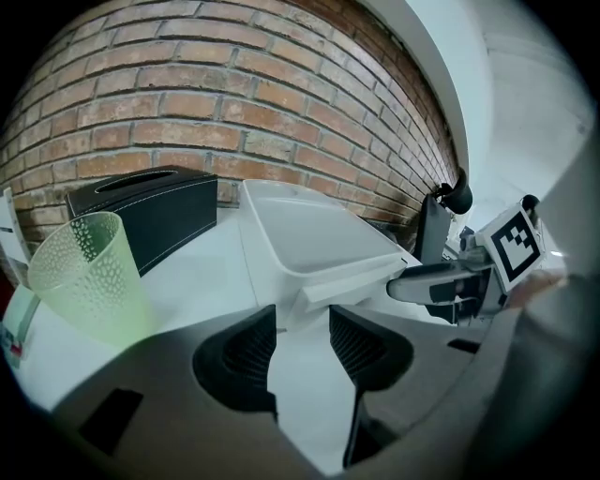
Question: Determine whether point (341, 332) is positioned farther from the camera than point (327, 331).
Answer: no

Question: depth of point (311, 315)
Answer: about 10 centimeters

Question: Which one's further back, point (361, 333) or point (347, 115)?
Answer: point (347, 115)

Question: For my depth test, please say which of point (404, 327) and point (360, 162) is the farther object.
Answer: point (360, 162)

Question: What's the 3D distance point (360, 162) to point (311, 315)?
Answer: about 46 centimeters

